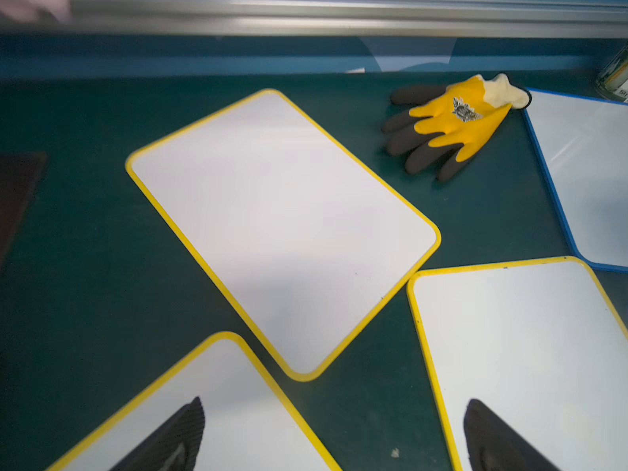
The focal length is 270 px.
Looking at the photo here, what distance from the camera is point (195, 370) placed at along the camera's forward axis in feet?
0.714

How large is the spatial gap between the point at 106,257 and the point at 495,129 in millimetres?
489

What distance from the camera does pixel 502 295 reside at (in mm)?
249

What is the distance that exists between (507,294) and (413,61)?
0.349m

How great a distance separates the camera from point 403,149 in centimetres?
30.8

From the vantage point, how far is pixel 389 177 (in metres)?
0.317

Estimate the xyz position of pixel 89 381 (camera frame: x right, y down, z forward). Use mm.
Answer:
(-175, 108, 215)

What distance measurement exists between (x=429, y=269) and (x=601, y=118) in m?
0.391

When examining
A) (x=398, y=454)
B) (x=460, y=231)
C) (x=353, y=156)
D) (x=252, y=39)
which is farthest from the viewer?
(x=252, y=39)

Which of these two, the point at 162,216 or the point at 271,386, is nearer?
the point at 271,386

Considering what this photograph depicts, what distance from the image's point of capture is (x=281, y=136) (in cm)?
34.1

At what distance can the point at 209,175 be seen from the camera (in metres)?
0.310

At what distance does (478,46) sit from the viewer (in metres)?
0.407

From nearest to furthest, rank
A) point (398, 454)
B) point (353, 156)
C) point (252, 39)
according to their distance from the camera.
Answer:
point (398, 454)
point (353, 156)
point (252, 39)

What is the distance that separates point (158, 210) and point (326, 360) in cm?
22.1

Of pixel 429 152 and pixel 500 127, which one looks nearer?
pixel 429 152

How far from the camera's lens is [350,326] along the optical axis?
23.3 centimetres

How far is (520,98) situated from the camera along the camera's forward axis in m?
0.355

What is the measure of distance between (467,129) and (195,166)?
12.84 inches

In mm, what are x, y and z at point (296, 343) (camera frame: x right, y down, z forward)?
(-14, 88, 226)

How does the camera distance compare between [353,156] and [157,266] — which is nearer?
[157,266]

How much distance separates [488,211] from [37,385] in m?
0.446

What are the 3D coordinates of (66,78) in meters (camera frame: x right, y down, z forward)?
(-0.314, -0.188, 0.373)
